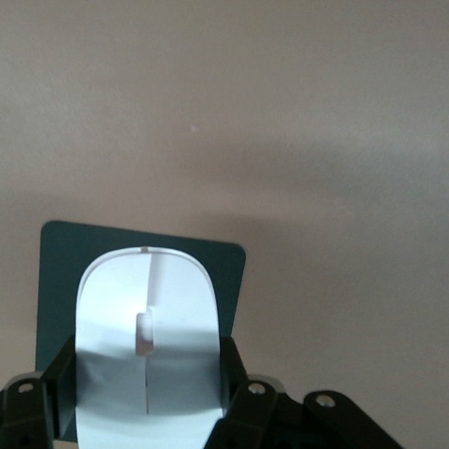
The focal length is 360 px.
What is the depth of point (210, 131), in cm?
26.6
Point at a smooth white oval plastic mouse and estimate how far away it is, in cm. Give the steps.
Pixel: (148, 345)
Opposite edges: (76, 347), (218, 347)
Size in the image = 218 − 76 = 142 px
Physical size ≈ 5.3 cm
Depth = focal length × physical size / size in the image = 360 × 5.3 / 142 = 13.4 cm
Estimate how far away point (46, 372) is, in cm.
12.5
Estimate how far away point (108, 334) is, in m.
0.133
